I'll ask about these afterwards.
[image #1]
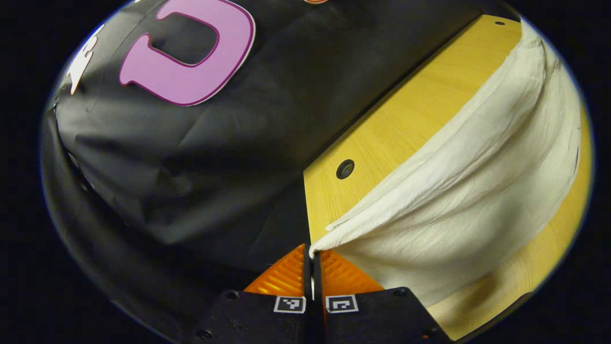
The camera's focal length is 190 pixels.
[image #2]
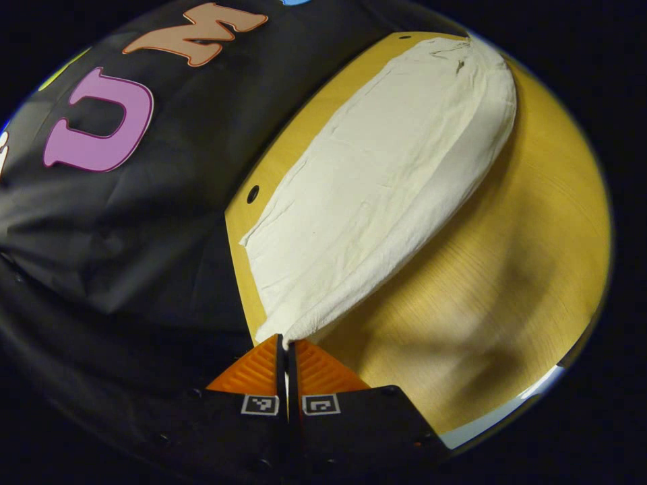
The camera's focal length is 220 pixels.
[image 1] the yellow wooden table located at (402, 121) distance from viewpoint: 337 millimetres.
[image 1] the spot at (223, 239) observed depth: 509 millimetres.
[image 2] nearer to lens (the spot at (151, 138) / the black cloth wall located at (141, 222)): The spot at (151, 138).
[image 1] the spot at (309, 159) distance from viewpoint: 498 millimetres.
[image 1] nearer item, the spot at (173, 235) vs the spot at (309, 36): The spot at (309, 36).
